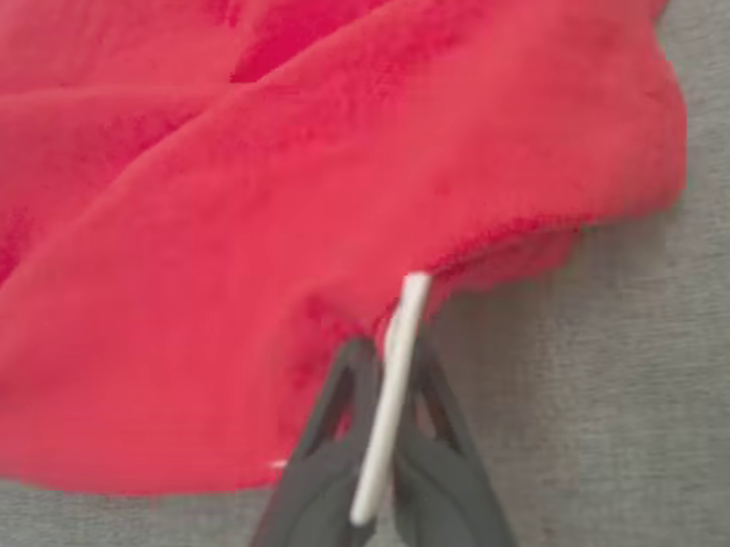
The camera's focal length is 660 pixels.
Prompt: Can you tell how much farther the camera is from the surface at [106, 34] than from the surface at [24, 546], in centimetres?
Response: 4.4 centimetres

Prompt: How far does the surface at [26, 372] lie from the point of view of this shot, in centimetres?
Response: 18.5 centimetres

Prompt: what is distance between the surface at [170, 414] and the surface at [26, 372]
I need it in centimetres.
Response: 4.8 centimetres

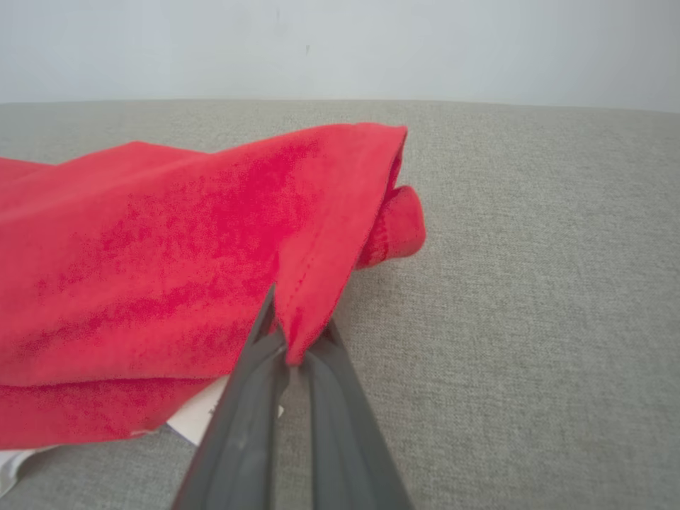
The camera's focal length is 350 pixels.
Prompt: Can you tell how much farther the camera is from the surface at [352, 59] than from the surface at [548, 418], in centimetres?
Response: 30.8 centimetres

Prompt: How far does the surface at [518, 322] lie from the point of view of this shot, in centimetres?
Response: 14.9 centimetres

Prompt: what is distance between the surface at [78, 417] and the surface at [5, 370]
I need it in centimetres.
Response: 3.3 centimetres

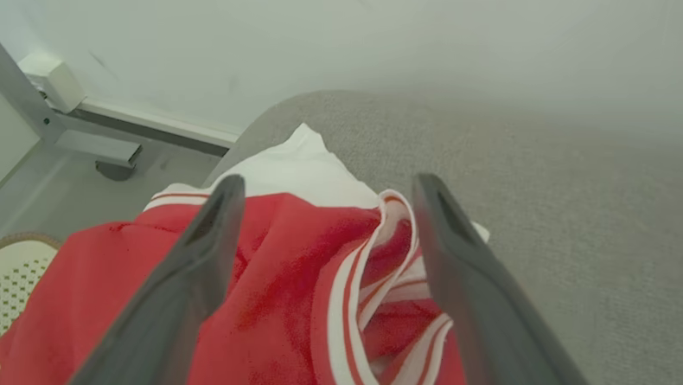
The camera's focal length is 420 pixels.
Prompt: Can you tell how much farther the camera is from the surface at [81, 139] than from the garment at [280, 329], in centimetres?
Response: 57.3 centimetres

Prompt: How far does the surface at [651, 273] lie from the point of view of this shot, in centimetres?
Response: 24.3 centimetres

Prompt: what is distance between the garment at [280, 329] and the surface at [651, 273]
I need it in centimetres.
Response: 21.9 centimetres

